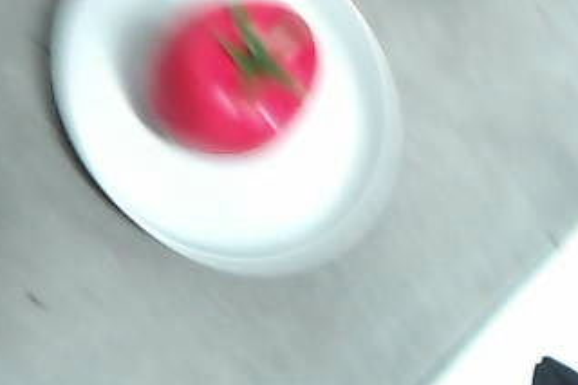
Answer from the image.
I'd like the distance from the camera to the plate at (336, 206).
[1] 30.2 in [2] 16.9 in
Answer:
2
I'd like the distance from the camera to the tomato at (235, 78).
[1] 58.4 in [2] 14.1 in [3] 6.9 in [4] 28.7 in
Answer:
2
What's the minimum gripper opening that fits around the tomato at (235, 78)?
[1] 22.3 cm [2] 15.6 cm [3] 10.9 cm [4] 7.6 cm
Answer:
4
